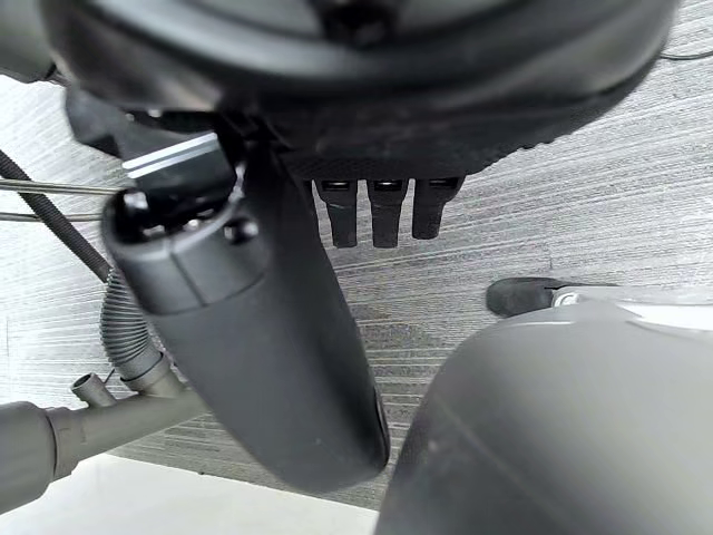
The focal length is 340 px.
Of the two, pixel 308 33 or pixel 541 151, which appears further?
pixel 541 151

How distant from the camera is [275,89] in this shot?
0.145 feet

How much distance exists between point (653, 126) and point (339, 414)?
64.3 centimetres

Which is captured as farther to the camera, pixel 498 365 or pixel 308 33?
pixel 498 365

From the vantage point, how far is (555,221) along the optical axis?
0.530 meters

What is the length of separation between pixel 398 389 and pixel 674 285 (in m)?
0.458

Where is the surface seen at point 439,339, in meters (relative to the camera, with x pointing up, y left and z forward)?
(-0.118, -0.140, 0.606)

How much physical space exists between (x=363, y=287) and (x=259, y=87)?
24.78 inches

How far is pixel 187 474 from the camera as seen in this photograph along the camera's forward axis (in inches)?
31.41

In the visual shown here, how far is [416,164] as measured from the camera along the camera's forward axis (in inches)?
2.96

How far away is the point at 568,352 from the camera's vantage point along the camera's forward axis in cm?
9.9

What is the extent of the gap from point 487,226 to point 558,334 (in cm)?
50.0

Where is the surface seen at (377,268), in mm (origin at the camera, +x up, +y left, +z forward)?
(12, -29, 659)

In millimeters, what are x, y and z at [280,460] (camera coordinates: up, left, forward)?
(-39, 17, 71)

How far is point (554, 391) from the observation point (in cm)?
8.5

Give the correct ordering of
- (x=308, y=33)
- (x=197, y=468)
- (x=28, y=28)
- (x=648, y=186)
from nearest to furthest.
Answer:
(x=308, y=33) < (x=28, y=28) < (x=648, y=186) < (x=197, y=468)

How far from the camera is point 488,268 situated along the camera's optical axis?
0.572 meters

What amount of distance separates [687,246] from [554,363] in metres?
0.550

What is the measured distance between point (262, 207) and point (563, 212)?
23.04 inches

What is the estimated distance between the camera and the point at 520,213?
0.551 m

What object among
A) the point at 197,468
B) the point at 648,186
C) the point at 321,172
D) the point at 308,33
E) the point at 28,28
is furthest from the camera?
the point at 197,468

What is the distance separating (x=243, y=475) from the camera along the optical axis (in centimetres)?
74.1

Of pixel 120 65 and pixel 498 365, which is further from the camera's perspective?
pixel 498 365
